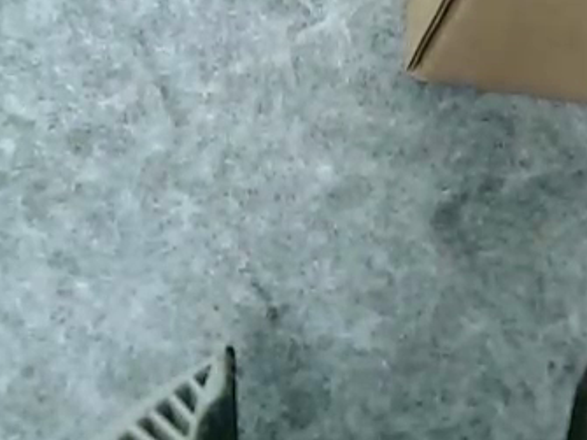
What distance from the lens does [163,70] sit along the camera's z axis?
0.152 m

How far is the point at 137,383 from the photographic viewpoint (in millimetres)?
138

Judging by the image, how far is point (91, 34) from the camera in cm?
15.3

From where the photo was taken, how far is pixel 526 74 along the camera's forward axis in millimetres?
150

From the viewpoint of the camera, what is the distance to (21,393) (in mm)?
137

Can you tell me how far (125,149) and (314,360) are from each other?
0.052m

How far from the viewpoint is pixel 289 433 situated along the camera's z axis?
0.450 ft

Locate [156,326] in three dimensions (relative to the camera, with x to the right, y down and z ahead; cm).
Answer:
(-2.4, 1.9, 14.1)

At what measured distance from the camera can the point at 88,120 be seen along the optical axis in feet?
0.490

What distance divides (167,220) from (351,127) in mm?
38

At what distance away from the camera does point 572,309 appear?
14.4 cm

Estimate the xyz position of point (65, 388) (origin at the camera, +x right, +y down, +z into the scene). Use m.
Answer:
(-0.039, 0.029, 0.138)

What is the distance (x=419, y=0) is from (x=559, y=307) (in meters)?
0.063

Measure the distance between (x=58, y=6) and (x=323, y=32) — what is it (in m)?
0.050

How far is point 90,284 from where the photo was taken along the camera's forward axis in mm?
142

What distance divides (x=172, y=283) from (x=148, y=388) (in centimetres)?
1.9

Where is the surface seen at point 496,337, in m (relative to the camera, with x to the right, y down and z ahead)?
(0.037, 0.021, 0.142)

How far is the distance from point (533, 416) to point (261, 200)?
0.063 metres
